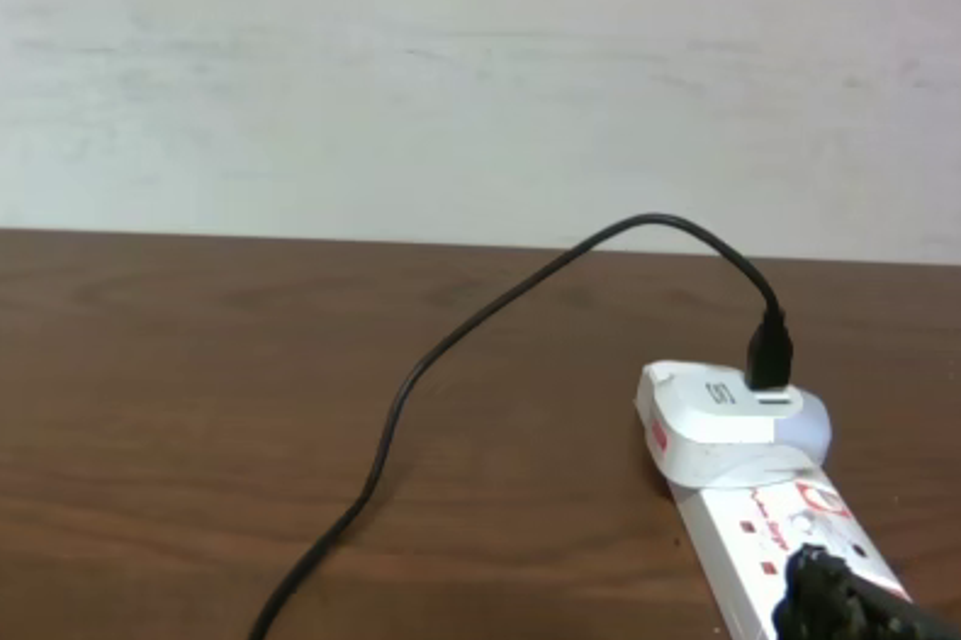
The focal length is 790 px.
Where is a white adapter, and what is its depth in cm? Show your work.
Location: (733, 439)
Opposite edges: (699, 558), (839, 497)
Size in pixels = √((839 − 699)² + (558 − 497)²) = 153 px
Real size ≈ 6.6 cm
Distance = focal length × real size / size in pixels = 790 × 6.6 / 153 = 34.1 cm
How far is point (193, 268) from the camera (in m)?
0.580
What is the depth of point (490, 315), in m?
0.521
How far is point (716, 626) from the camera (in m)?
0.306
